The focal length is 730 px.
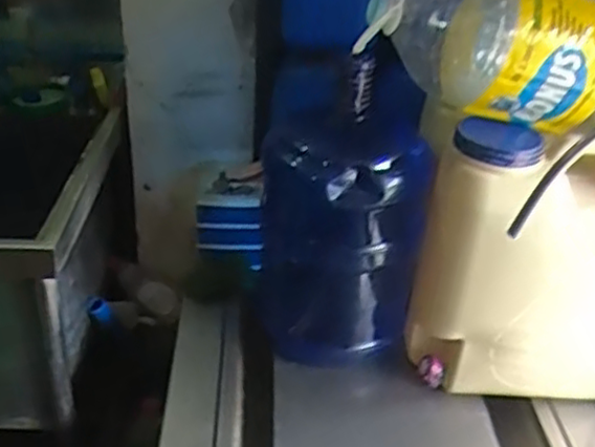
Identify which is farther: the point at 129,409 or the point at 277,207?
the point at 129,409

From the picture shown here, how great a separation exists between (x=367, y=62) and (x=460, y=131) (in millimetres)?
179

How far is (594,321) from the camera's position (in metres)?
1.13

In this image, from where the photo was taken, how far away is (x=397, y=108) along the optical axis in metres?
1.20

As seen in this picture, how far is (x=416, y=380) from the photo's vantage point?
1176 mm

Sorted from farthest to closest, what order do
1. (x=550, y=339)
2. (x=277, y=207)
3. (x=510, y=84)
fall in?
(x=277, y=207), (x=550, y=339), (x=510, y=84)

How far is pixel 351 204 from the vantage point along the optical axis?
105.8 cm

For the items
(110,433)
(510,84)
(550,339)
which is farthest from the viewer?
(110,433)

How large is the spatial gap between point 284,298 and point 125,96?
681 millimetres

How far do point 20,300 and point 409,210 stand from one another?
1.968 ft

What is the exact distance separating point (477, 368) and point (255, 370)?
1.153 feet

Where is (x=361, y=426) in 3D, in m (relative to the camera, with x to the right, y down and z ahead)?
(0.098, 0.310, 1.120)

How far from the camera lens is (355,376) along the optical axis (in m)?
1.19

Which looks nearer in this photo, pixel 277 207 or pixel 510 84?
pixel 510 84

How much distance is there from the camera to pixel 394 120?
120.0 cm

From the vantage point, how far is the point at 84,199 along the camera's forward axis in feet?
3.96

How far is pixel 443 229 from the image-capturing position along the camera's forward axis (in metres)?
1.08

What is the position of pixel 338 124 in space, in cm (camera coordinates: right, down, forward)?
(6.3, -15.0, 111.1)

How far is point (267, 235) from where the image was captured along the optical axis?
131.4 centimetres

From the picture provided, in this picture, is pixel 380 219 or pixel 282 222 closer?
pixel 380 219

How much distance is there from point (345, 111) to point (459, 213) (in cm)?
22.8

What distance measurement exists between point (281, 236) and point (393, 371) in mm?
294

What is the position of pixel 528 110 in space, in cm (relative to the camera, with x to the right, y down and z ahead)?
(32.1, -15.7, 103.1)
